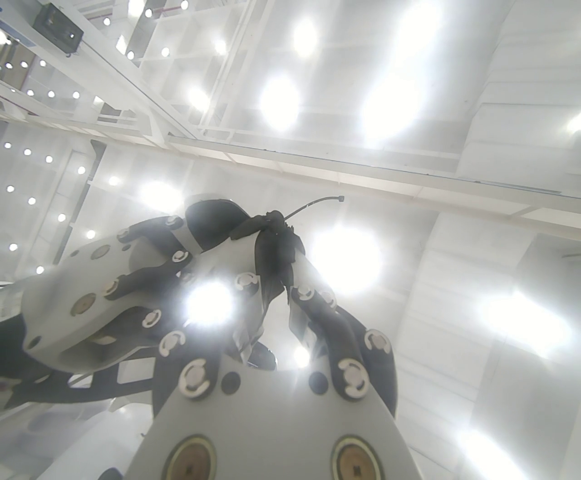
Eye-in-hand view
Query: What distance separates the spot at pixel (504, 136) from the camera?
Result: 5.264 m.
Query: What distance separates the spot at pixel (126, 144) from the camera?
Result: 9.163 m.
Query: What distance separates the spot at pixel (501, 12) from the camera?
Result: 5.991 m.
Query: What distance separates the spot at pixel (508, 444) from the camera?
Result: 4.351 m.
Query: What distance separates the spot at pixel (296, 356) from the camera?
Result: 5.744 m.
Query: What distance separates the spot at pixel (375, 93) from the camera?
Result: 6.327 m.
